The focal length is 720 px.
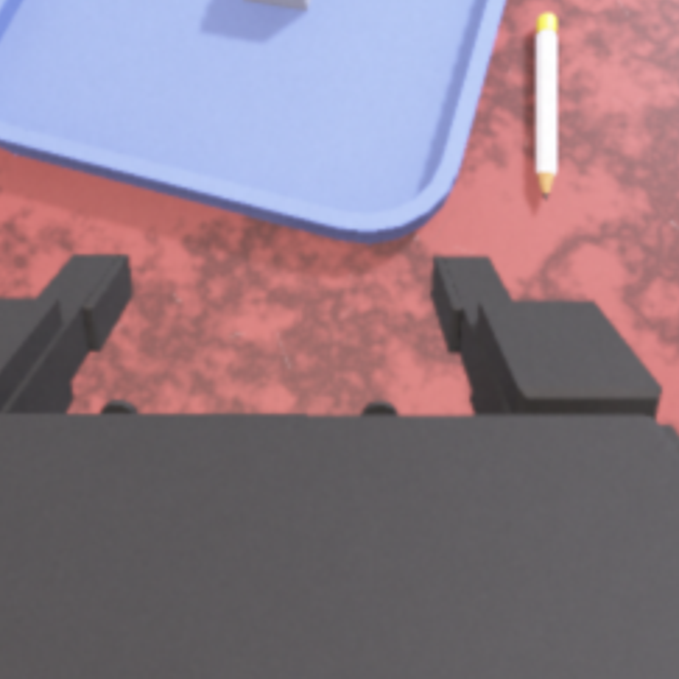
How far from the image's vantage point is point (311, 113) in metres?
0.29

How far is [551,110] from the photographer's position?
0.940 ft

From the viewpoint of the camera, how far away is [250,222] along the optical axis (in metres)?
0.29

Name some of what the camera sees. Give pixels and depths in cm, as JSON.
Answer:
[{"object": "tray", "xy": [224, 74], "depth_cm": 30.2}, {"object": "pencil", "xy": [546, 101], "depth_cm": 28.8}]

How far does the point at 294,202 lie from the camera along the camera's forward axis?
0.28 m

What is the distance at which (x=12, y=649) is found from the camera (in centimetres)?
6.1

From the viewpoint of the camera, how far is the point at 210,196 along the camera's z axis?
280 millimetres
